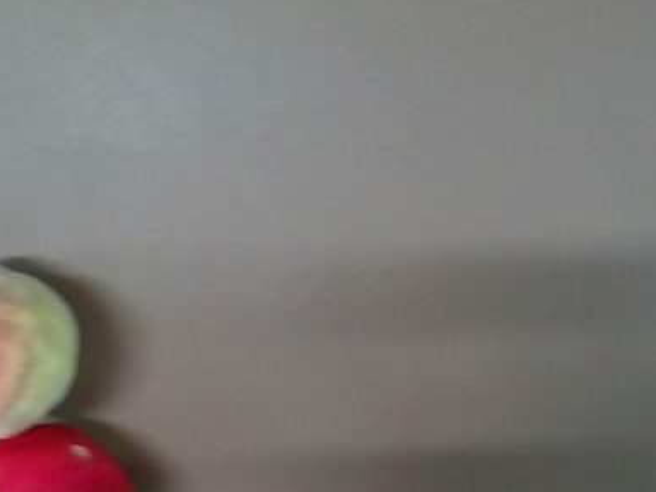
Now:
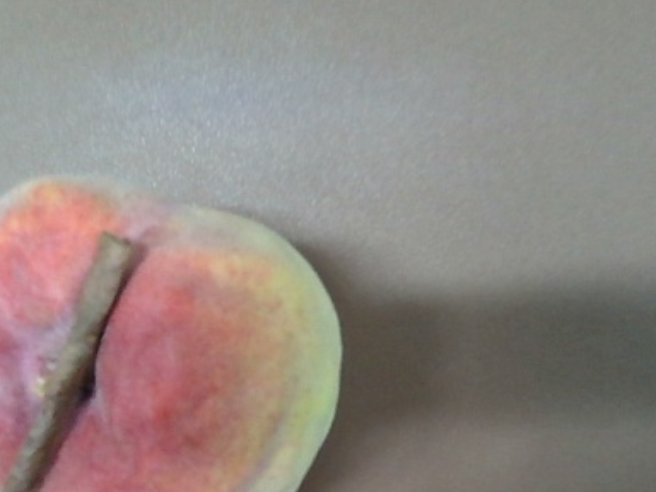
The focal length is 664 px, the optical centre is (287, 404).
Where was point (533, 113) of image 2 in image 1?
[184, 221]
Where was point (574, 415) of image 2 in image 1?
[212, 379]
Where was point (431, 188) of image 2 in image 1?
[135, 255]
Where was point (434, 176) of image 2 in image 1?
[137, 249]
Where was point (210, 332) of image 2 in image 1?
out of view
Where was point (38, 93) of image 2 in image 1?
out of view
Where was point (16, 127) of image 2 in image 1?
out of view
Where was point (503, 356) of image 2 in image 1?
[175, 346]
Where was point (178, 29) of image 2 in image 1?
[1, 156]
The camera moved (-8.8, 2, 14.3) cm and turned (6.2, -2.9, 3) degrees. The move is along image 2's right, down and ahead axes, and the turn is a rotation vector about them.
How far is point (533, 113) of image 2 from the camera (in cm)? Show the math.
Match in image 1: (184, 221)
Lens distortion: small
Without the rotation = (184, 221) rotated by (-6.2, 2.9, -3) degrees = (213, 302)
Parallax in x = 213 - 533 = -320 px
Pixels from centre = 213 - 287 = -74 px
Depth = (focal length * move right - pixels from centre * move ahead) / parallax = (664 * (-8.8) - (-74) * 14.3) / (-320) = (-5843.2 - (-1058.2)) / (-320) = -4785 / (-320) = 15.0 cm
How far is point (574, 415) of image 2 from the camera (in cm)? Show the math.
Match in image 1: (212, 379)
Lens distortion: small
Without the rotation = (212, 379) rotated by (-6.2, 2.9, -3) degrees = (246, 454)
Parallax in x = 246 - 574 = -328 px
Pixels from centre = 246 - 287 = -41 px
Depth = (focal length * move right - pixels from centre * move ahead) / parallax = (664 * (-8.8) - (-41) * 14.3) / (-328) = (-5843.2 - (-586.3)) / (-328) = -5256.9 / (-328) = 16.0 cm
